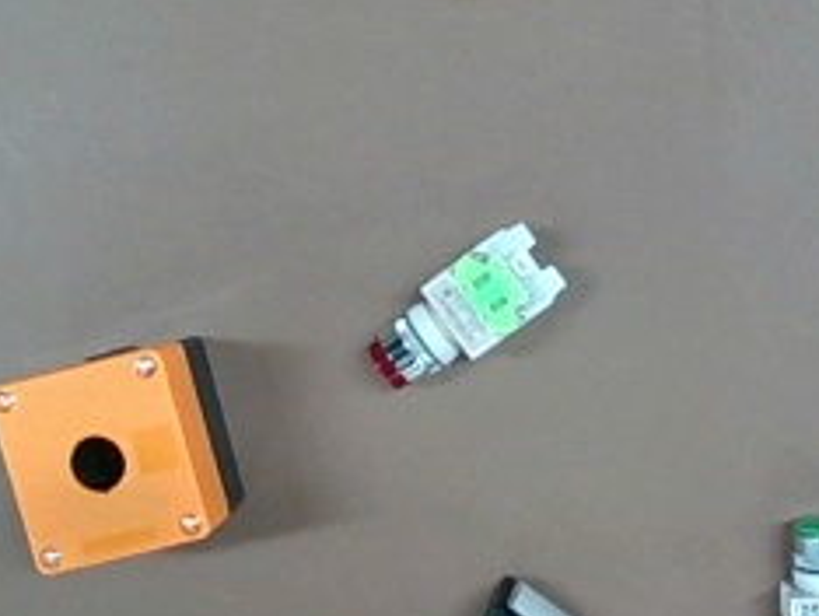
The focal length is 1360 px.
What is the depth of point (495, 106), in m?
0.565
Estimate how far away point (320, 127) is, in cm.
56.7
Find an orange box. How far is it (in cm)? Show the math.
Location: (117, 439)
Opposite edges: (12, 486), (225, 428)
Size in the image = √((225 − 12)² + (486 − 428)²) = 221 px
Real size ≈ 8.5 cm
Distance = focal length × real size / size in the image = 1360 × 8.5 / 221 = 52.3 cm
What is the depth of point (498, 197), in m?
0.570
